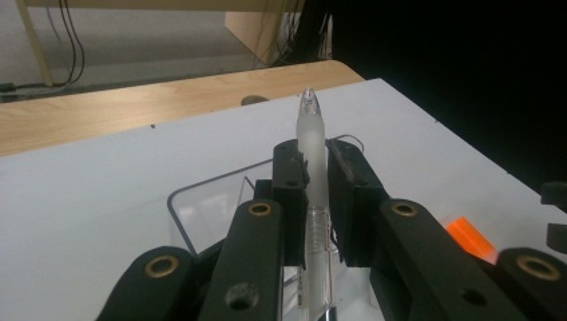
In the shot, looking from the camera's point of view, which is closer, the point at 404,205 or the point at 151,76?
the point at 404,205

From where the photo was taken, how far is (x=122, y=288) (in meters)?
0.052

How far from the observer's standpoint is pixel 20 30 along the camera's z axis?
1.521 metres

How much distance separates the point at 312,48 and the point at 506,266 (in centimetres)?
147.5

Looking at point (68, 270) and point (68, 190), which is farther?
point (68, 190)

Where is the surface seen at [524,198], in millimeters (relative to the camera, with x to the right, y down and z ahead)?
(315, 50, 375)

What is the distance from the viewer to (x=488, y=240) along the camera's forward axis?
12.03 inches

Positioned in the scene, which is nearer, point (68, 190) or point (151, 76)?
point (68, 190)

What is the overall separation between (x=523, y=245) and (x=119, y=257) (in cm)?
39.2

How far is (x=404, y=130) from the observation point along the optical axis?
0.420 metres

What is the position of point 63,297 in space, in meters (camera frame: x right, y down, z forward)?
(-0.137, 0.086, 0.180)

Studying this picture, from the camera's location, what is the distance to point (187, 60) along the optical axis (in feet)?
5.566

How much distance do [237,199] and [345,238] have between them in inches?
7.55

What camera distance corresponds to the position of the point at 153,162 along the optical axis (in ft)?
0.887

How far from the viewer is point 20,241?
7.71 inches

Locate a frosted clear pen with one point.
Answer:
[312,150]

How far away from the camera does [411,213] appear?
0.234 ft

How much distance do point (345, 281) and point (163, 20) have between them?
7.371 ft
